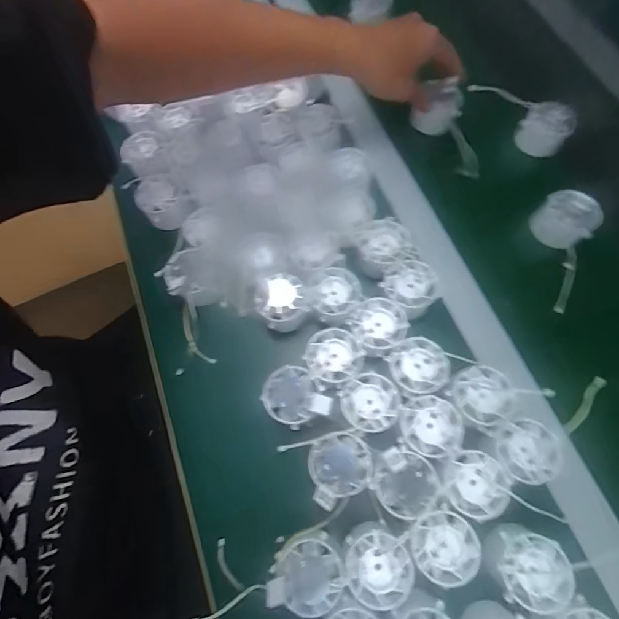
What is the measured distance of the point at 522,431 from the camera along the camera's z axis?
29.9 centimetres

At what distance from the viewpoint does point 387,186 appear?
1.688ft

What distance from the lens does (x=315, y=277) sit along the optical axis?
13.80 inches

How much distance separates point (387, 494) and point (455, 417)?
85 millimetres

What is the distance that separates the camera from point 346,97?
1.581 ft

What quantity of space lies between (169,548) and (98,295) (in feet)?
1.57

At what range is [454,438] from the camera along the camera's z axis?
0.993 feet

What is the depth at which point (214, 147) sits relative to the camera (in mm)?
415

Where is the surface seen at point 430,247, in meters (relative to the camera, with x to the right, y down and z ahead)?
(0.176, -0.090, 0.537)

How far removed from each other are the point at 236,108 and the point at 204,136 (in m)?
0.05

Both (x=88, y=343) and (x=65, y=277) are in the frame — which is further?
(x=88, y=343)

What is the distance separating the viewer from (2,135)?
23.8 centimetres

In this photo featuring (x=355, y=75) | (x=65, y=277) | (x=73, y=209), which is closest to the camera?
(x=355, y=75)

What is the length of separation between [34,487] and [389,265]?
0.32m

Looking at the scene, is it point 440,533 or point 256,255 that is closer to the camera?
point 440,533

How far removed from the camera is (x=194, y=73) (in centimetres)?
30.8

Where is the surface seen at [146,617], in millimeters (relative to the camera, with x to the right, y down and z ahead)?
(-168, 317, 378)

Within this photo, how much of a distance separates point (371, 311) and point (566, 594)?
0.818 feet

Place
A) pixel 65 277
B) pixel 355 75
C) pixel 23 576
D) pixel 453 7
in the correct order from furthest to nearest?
pixel 453 7, pixel 65 277, pixel 355 75, pixel 23 576

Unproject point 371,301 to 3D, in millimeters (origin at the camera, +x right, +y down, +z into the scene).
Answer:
(58, -7, 345)

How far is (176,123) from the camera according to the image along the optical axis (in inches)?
16.81

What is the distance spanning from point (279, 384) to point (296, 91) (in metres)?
0.34

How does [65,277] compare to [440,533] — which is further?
[65,277]
